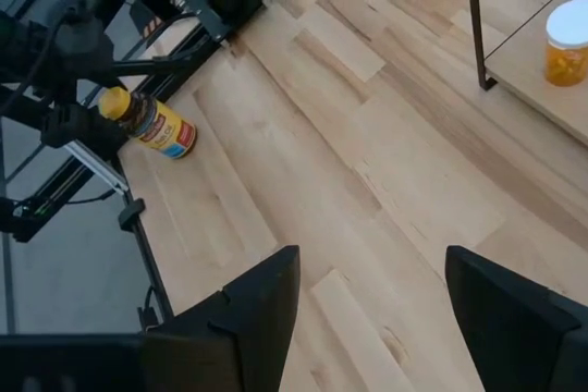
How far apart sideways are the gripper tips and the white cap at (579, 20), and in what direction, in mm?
185 to the right
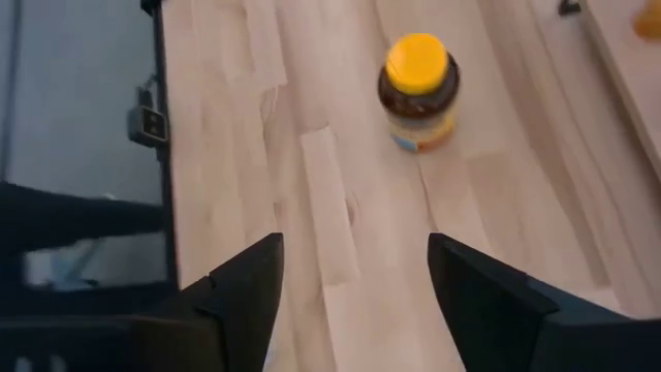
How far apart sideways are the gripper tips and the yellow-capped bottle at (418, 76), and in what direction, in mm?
60 to the right
